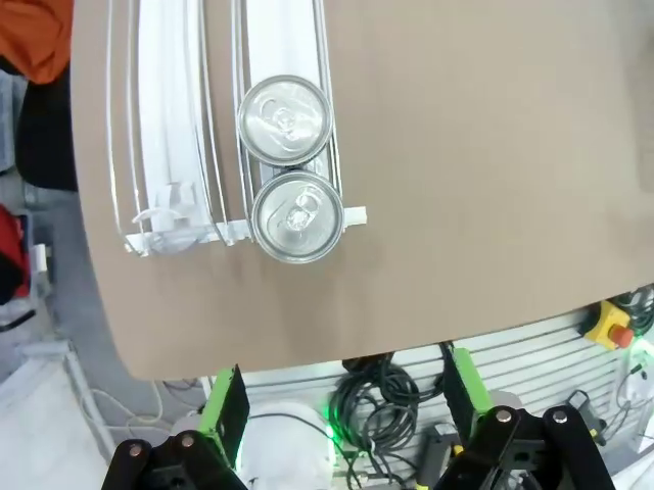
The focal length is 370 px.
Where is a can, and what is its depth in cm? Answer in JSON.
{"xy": [284, 111], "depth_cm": 20.3}
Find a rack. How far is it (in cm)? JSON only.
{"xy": [180, 211], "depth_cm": 34.3}
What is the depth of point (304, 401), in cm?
56.1
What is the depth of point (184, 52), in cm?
31.0
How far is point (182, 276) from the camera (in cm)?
36.8
